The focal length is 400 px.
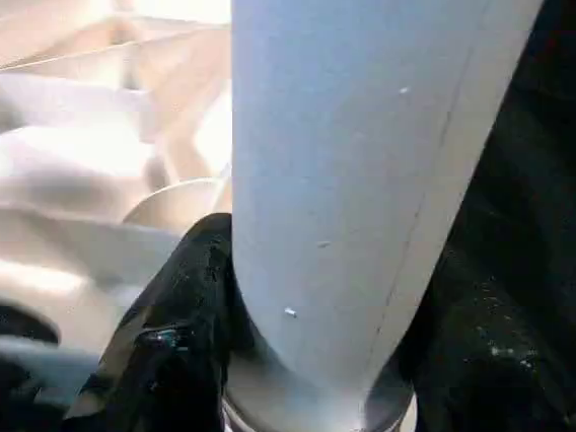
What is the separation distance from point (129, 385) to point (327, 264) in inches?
1.31

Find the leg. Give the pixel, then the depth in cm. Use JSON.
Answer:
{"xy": [366, 168], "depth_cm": 5.4}

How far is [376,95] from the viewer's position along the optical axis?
0.158 ft

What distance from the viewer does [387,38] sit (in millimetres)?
45

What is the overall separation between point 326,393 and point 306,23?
7.1 centimetres

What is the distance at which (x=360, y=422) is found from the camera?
8.8cm

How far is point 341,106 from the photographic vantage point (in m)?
0.050

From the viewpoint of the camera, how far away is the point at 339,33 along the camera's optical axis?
0.045 meters

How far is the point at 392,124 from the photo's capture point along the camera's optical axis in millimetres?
50

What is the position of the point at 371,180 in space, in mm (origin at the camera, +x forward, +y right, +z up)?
(55, 11, 5)

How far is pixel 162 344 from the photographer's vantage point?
2.38 inches

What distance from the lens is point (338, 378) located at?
3.18 inches

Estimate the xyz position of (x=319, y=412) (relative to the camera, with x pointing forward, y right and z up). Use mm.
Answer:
(87, 7, -43)

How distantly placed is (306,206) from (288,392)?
0.154 ft
